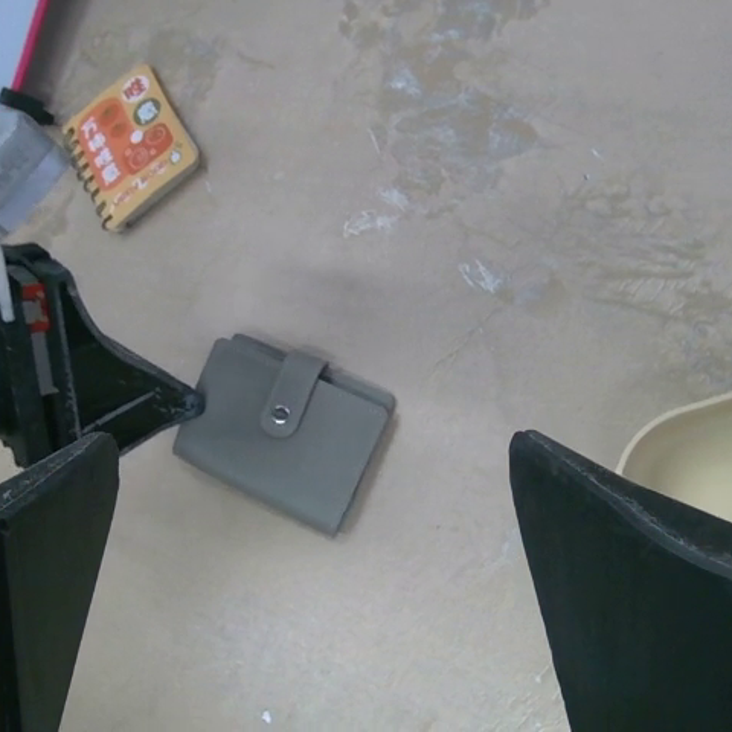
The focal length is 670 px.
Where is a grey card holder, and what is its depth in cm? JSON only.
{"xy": [281, 438], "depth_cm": 36.7}
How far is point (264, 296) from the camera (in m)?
0.40
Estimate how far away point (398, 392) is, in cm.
35.4
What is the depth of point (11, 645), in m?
0.10
